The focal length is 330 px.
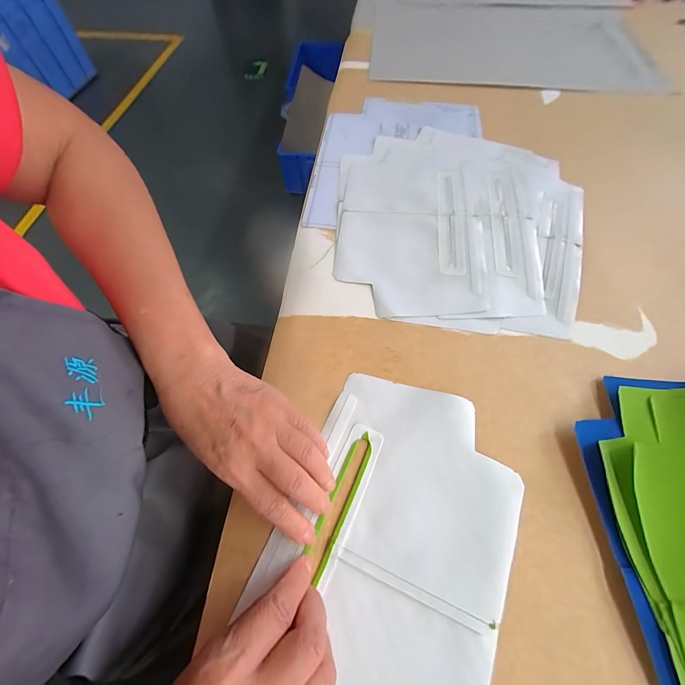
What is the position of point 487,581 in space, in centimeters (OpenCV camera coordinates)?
(10.7, 17.6, 24.2)

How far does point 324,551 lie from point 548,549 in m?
0.173

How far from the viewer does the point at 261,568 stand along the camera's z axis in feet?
0.797

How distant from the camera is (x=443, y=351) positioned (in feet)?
1.100

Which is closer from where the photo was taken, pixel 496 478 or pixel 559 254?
pixel 496 478

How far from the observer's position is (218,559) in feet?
0.821

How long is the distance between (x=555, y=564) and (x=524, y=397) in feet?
0.434

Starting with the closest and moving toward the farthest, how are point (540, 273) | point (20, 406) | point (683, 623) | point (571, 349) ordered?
point (20, 406) < point (683, 623) < point (571, 349) < point (540, 273)

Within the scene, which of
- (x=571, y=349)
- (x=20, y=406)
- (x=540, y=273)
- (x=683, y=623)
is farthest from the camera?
(x=540, y=273)

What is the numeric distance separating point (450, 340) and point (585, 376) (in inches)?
5.21

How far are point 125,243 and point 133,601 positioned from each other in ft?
0.844

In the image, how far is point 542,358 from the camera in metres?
0.327

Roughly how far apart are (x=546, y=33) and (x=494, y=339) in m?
0.922

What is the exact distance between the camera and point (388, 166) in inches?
18.42

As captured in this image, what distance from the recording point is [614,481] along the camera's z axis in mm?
270

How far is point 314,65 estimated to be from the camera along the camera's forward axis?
1.466 meters

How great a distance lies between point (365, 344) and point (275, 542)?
0.627ft

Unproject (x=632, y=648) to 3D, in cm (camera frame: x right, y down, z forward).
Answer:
(19.8, 20.9, 22.4)

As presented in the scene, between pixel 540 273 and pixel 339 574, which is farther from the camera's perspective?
pixel 540 273

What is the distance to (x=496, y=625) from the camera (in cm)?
22.9

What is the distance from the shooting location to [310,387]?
317mm

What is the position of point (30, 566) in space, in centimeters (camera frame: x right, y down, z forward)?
(-13.1, 9.4, 13.8)

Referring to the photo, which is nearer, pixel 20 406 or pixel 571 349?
pixel 20 406
